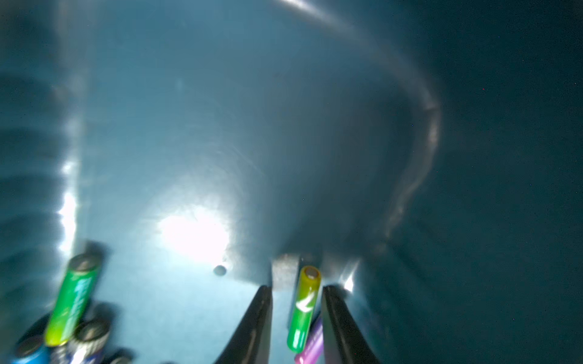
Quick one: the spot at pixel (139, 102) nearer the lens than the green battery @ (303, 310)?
yep

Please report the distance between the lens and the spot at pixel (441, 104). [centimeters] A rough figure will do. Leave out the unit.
8

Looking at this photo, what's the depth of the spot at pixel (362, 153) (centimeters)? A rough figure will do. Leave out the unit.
9

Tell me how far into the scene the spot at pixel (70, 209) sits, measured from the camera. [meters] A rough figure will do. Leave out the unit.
0.08

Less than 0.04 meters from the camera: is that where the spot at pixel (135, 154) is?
nope

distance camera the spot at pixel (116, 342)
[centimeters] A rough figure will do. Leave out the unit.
10

